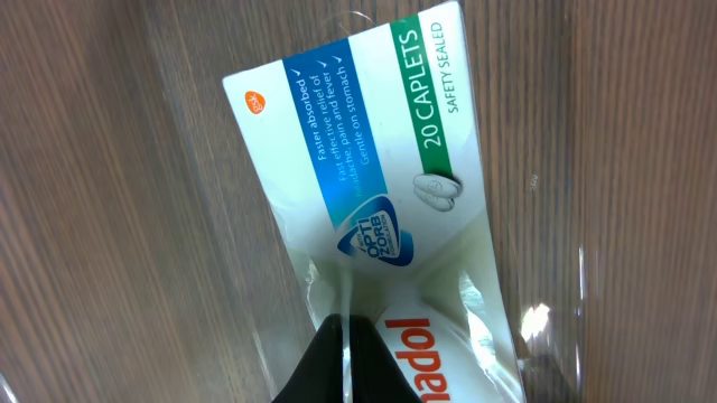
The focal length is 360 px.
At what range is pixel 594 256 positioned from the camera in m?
0.111

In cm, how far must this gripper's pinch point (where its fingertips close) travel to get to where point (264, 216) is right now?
4.8

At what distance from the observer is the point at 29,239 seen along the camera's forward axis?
0.430 feet

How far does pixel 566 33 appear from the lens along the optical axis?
9.4 centimetres

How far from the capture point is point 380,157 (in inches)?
3.10

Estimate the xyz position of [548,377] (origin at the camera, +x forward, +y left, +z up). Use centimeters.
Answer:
(12.7, -6.8, -6.3)

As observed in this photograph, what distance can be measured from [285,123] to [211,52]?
0.044 meters

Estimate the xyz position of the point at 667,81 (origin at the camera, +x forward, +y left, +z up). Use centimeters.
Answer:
(9.5, -8.2, 3.1)

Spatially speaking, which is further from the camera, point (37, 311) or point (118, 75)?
point (37, 311)

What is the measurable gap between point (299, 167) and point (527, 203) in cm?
6.9

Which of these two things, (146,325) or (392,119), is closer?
(392,119)

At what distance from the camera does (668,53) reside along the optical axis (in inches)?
3.66

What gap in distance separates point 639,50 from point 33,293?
21.7 cm

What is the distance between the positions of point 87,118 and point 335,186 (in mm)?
89

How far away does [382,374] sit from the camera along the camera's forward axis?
63 mm

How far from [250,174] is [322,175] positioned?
4.0cm

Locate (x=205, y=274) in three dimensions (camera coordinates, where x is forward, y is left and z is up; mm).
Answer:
(128, 53, -26)

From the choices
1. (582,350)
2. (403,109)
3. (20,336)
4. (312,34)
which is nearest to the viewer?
(403,109)

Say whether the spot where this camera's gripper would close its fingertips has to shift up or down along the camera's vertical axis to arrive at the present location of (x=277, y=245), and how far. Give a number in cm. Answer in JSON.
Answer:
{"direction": "up", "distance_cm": 2.0}

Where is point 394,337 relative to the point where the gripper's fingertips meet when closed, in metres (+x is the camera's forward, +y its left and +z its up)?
(0.004, -0.011, -0.002)

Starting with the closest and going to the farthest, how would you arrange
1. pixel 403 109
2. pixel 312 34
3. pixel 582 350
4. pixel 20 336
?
pixel 403 109, pixel 312 34, pixel 582 350, pixel 20 336

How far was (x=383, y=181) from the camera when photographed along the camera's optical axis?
81mm

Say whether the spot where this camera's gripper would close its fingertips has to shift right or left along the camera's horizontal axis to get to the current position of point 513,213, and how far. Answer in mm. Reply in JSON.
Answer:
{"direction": "right", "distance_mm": 48}

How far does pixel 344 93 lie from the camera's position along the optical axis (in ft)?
0.246

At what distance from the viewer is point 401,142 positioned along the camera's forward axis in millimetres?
76

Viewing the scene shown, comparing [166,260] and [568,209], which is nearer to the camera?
[568,209]

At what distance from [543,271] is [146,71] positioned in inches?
5.40
